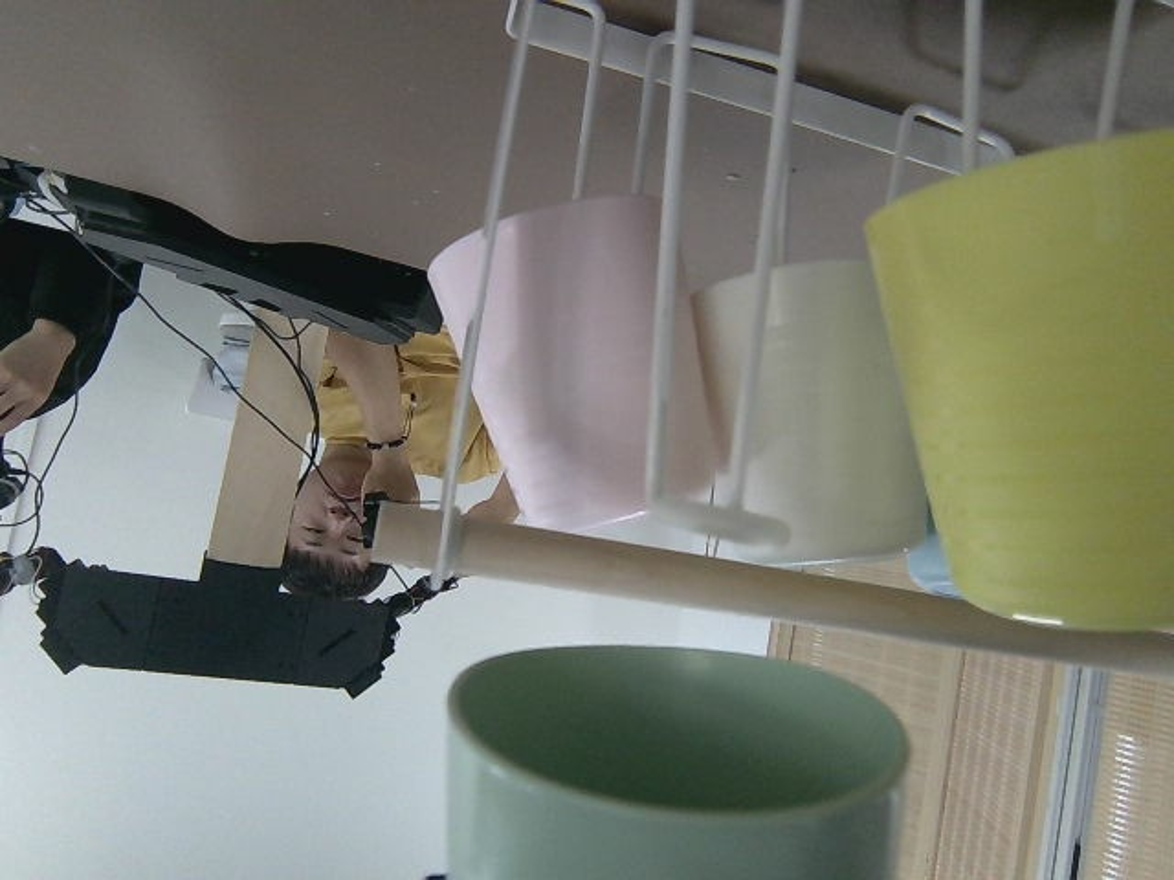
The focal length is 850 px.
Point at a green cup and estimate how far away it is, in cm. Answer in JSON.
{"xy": [606, 761], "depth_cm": 17.5}
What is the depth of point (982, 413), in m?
0.167
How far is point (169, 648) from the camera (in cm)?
111.4
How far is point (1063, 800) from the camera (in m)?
0.914
